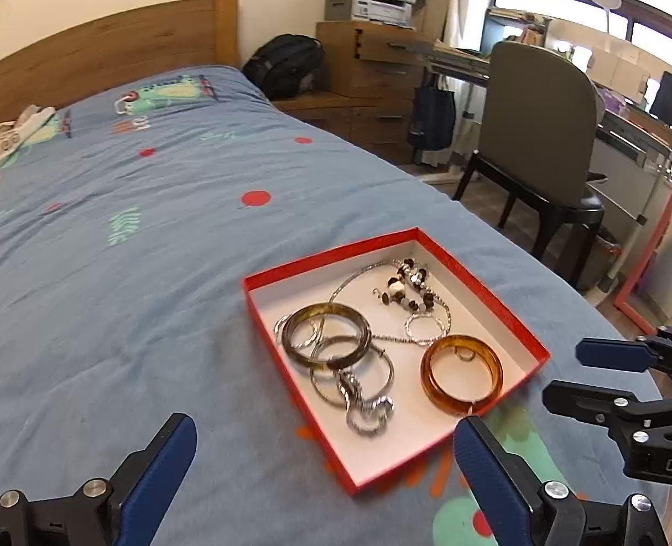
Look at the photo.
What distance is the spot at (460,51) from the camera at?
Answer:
Close to 1108 mm.
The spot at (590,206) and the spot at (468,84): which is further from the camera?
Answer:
The spot at (468,84) sits farther back.
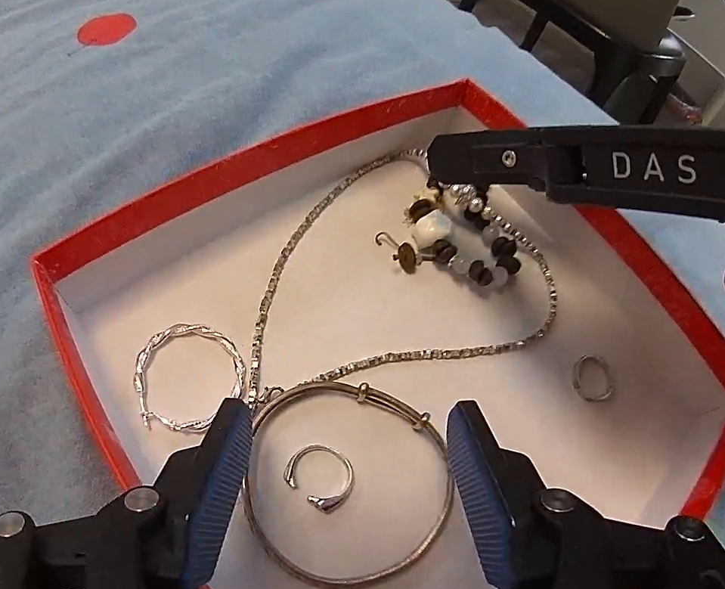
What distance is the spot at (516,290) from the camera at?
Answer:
Close to 195 mm.
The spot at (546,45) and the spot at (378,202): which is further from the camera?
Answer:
The spot at (546,45) sits farther back.
